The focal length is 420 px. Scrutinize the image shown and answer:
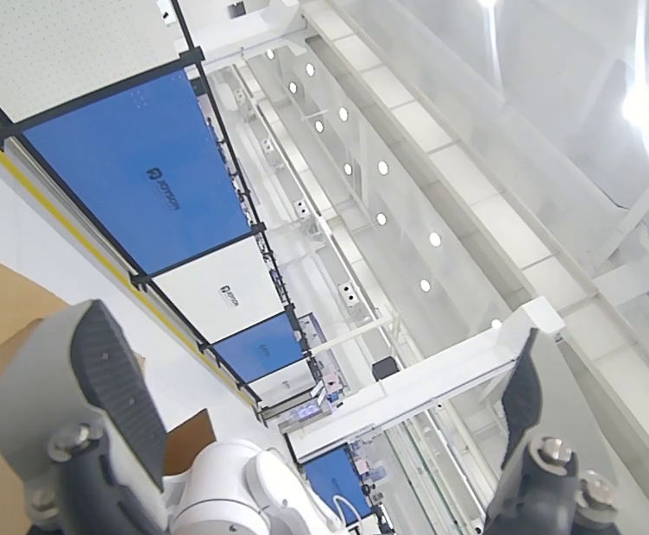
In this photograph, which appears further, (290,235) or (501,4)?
(290,235)

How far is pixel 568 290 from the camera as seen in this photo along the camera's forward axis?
5.487m

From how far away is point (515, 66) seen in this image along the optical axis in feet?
17.656

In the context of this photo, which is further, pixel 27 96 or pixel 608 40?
pixel 608 40

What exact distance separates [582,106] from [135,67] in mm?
4742

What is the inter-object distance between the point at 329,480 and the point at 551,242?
190.82 inches

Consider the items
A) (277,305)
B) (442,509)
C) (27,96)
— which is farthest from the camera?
(442,509)

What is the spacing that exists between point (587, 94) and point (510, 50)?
3.940ft

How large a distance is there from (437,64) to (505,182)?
2.070m

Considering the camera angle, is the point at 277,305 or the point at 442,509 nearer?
the point at 277,305

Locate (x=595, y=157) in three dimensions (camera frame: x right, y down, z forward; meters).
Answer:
(3.159, -1.289, 4.897)

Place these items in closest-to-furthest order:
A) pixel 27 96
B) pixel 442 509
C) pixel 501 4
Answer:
pixel 27 96
pixel 501 4
pixel 442 509

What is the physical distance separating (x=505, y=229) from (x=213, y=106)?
472.2cm

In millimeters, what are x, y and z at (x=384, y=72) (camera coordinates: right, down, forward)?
(1029, -3340, 7426)

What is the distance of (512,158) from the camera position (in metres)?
5.927

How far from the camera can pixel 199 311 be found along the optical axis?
3.918 metres

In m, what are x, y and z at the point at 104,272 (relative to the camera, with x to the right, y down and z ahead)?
(-1.506, 0.029, 2.798)

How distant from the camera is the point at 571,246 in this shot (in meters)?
5.540

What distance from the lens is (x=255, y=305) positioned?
4143 millimetres

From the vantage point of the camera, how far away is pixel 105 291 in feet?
8.721

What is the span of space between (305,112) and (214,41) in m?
2.231

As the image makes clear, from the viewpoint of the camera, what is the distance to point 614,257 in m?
5.128

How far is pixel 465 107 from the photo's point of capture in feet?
20.748
